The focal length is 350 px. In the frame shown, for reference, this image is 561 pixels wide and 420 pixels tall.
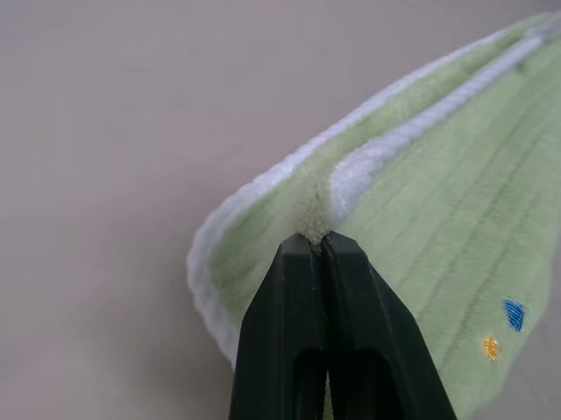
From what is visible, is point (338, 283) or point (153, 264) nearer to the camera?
point (338, 283)

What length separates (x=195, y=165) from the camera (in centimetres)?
16.4

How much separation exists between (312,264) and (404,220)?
7.2 centimetres

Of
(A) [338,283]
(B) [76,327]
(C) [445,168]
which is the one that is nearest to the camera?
(A) [338,283]

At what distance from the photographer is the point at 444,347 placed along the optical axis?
4.45 inches

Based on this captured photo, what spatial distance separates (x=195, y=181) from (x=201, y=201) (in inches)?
0.58

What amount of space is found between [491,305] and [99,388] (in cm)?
13.8

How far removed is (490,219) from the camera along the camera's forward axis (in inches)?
5.89

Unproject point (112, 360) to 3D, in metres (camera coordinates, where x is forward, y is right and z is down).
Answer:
(0.109, -0.054, 0.048)

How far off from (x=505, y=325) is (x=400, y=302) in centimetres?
8.9

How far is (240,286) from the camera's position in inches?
4.43

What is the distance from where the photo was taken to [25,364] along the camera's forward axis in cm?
10.7

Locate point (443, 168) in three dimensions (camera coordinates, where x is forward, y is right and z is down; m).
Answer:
(0.156, 0.074, -0.020)

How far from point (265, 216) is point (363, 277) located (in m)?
0.06

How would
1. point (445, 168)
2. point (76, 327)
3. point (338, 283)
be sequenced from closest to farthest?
point (338, 283), point (76, 327), point (445, 168)

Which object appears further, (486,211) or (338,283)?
(486,211)

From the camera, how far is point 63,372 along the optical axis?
0.350 feet

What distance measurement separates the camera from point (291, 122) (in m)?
0.19

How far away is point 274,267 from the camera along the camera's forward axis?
7.4 cm

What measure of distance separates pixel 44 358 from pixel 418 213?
0.461 feet

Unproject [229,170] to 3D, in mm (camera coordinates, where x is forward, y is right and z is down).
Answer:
(161, -24, -19)

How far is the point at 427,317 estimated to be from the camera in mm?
116

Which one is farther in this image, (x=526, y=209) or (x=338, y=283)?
(x=526, y=209)
